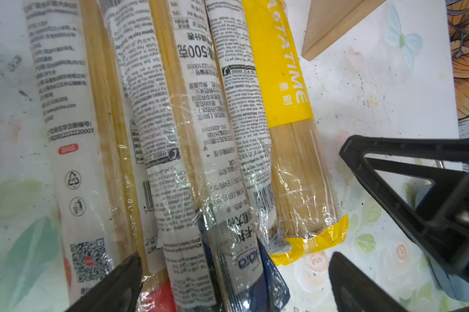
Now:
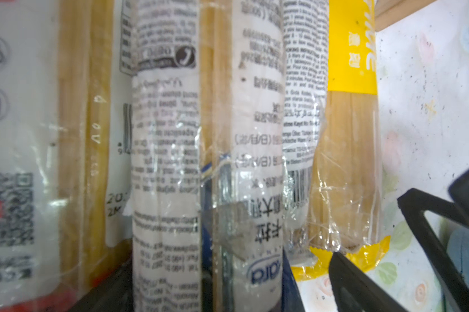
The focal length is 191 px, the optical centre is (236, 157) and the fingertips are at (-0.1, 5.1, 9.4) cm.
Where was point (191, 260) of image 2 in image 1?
[201, 262]
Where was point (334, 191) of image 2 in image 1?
[294, 194]
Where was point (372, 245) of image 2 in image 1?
[333, 224]
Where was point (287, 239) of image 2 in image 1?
[263, 236]
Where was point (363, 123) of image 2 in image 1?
[305, 140]
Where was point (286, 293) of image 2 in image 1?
[267, 270]
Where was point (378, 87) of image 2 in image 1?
[313, 109]
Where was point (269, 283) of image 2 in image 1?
[251, 265]
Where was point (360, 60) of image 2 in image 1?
[291, 98]
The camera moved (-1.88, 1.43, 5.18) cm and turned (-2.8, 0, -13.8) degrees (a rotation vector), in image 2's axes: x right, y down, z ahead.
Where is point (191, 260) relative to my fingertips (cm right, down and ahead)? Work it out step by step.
Same point in image 1: (201, 262)
Lens distortion: small, but non-square pixels can throw off triangulation
Depth by eye ≈ 6.4 cm
Right of the camera = (x - centre x) × depth / focal length = (191 - 236) × 6.4 / 191 = -1.5 cm
Down from the camera = (y - centre y) × depth / focal length = (260 - 157) × 6.4 / 191 = 3.5 cm
Offset = (right, down, depth) - fingertips = (-1.5, 3.5, 6.4) - (-0.1, 5.1, 9.4) = (-1.4, -1.6, -3.0) cm
Would closing now pinch that exact spot? no
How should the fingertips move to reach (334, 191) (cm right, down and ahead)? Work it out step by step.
Same point in image 1: (294, 194)
Lens distortion: small
With the camera's turn undone = (294, 194) rotated by (2.8, 0, 13.8) degrees = (284, 197)
Parallax in x = 284 - 334 = -50 px
Pixels from centre = 284 - 236 = 48 px
Depth = (focal length × move right - pixels from centre × move ahead) / parallax = (191 × (-1.88) - 48 × 5.18) / (-50) = (-359.08 - 248.64) / (-50) = -607.72 / (-50) = 12.2 cm
Right of the camera = (x - centre x) × depth / focal length = (334 - 236) × 12.2 / 191 = 6.3 cm
Down from the camera = (y - centre y) × depth / focal length = (191 - 157) × 12.2 / 191 = 2.2 cm
Offset = (right, down, depth) - fingertips = (6.3, 2.2, 12.2) - (-0.1, 5.1, 9.4) = (6.4, -2.9, 2.8) cm
Would closing now pinch that exact spot? no
